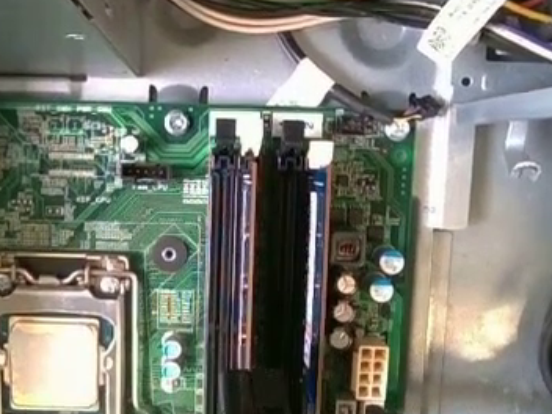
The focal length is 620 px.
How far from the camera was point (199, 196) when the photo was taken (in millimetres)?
205

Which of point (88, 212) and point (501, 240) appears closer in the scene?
point (88, 212)

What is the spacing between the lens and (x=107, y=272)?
20.0 centimetres

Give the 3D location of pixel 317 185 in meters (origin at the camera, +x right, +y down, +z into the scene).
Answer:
(0.012, -0.006, 0.187)

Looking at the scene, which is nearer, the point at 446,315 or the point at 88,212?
the point at 88,212

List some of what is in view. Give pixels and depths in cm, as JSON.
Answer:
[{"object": "processor socket", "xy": [54, 363], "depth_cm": 19.9}, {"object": "motherboard", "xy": [93, 204], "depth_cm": 20.1}]

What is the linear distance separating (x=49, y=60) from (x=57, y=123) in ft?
0.102

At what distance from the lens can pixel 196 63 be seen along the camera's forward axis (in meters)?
0.210

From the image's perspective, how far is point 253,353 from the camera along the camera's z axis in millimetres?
192

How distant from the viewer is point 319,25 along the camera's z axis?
21.4cm

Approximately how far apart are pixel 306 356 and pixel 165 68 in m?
0.106

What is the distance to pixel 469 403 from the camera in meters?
0.241

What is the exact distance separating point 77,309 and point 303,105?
0.101 m

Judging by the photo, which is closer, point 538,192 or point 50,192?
point 50,192

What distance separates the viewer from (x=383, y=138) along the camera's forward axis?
211mm

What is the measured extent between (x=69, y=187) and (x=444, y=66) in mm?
132

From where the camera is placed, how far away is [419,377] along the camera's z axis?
0.231 metres

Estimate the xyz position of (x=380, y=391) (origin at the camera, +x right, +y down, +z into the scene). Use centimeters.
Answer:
(3.4, 6.1, 20.9)
